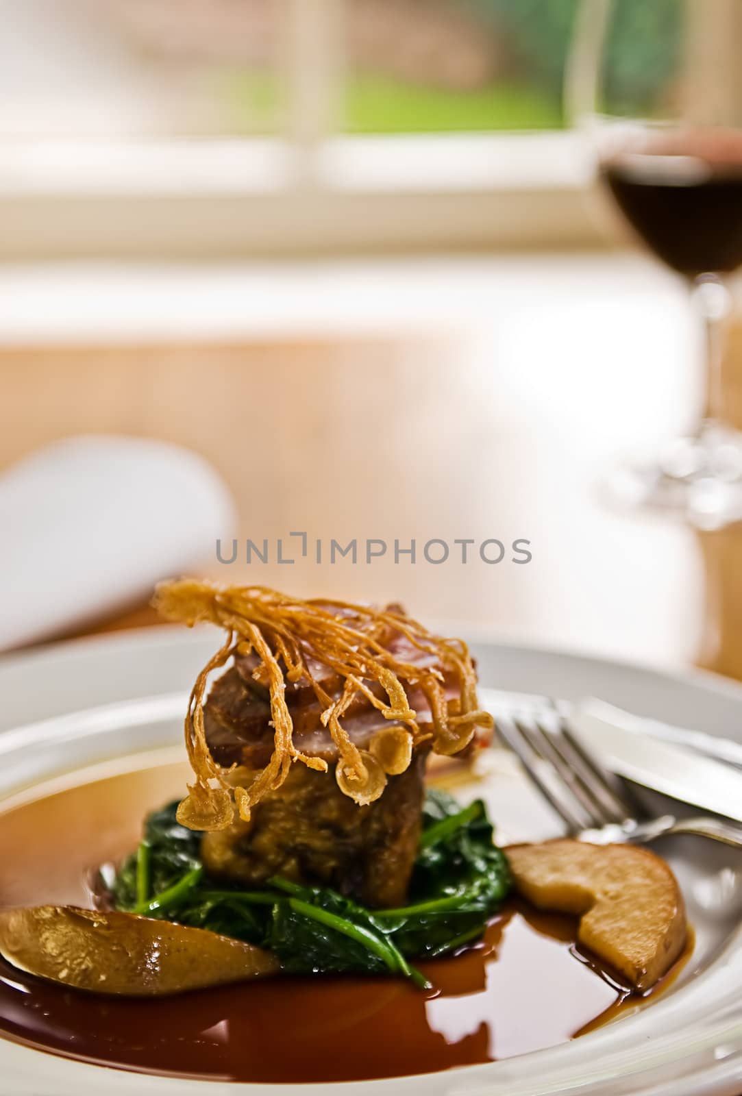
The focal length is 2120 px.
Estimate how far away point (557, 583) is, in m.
0.703
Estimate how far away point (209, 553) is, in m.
0.696
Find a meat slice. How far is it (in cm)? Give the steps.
Position in the image: (312, 796)
Edges: (237, 657), (384, 905)
Size in pixels = sqrt((384 - 237)^2 + (905 - 657)^2) = 288 px
Real size ≈ 6.8 cm
Distance = focal length * real size / size in pixels = 2120 * 6.8 / 288 = 50.1 cm
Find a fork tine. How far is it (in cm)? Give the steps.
Position in the image: (539, 773)
Edges: (498, 716), (580, 831)
Size in pixels = sqrt((580 - 498)^2 + (831 - 716)^2) = 141 px
Real size ≈ 3.6 cm
Distance = focal length * real size / size in pixels = 2120 * 3.6 / 141 = 54.1 cm
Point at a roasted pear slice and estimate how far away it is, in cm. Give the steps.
Position in the image: (608, 901)
Edges: (512, 847), (681, 949)
Size in pixels = sqrt((681 - 512)^2 + (949 - 847)^2) = 197 px
Real size ≈ 4.5 cm
Distance = focal length * real size / size in pixels = 2120 * 4.5 / 197 = 48.4 cm
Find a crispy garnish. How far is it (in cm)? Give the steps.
Position in the image: (292, 661)
Edges: (196, 684), (476, 697)
Size in pixels = sqrt((476 - 196)^2 + (697 - 684)^2) = 280 px
Real size ≈ 6.5 cm
Distance = focal length * real size / size in pixels = 2120 * 6.5 / 280 = 49.2 cm
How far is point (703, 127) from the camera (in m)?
0.790
